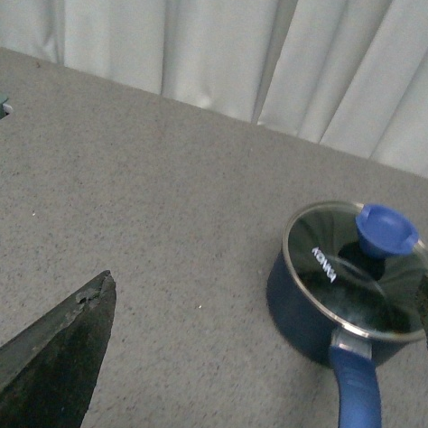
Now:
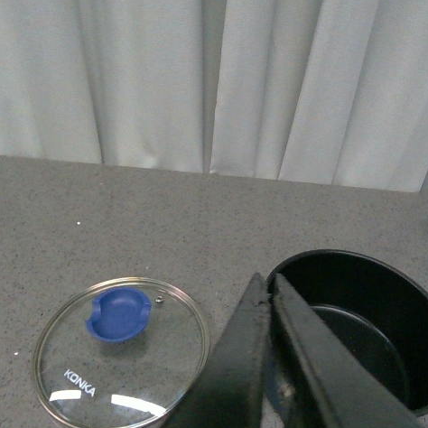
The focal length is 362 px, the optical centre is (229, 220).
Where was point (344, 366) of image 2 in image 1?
on the gripper
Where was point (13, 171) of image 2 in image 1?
[82, 85]
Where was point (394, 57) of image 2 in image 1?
out of view
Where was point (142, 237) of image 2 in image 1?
[187, 165]
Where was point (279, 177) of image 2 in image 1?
[321, 142]
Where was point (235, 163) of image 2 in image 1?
[282, 120]
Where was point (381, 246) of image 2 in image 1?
hidden
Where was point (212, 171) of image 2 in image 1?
[260, 122]
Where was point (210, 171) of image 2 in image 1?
[258, 122]
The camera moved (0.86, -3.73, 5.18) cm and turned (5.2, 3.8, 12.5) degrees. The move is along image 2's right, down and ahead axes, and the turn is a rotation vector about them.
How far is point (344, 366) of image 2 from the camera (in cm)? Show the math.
Same point in image 1: it moves with the camera, so can't triangulate
Depth ≈ 6.8 cm
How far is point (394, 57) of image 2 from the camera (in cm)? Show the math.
Same point in image 1: out of view, so can't triangulate
Depth ≈ 52.5 cm
